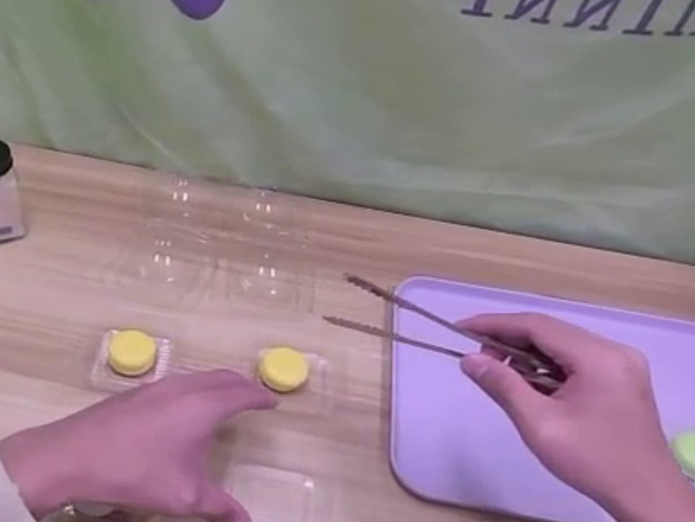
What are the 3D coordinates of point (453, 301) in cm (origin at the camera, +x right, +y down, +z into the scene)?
(8.5, 3.6, 69.4)

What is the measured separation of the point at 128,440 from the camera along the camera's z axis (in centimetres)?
44.0

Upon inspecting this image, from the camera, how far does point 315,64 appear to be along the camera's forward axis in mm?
662

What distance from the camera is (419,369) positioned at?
646mm

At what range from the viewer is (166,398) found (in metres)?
0.47

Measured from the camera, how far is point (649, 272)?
0.81 metres

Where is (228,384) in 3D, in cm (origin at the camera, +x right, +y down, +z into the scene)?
(-7.5, 8.4, 48.9)

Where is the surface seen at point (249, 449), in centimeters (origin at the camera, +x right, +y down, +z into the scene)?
(-7.4, 15.2, 58.6)

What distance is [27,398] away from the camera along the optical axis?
0.57 m

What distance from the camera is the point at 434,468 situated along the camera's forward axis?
1.978 ft

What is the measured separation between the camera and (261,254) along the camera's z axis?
2.311 feet

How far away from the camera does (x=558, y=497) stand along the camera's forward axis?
603mm
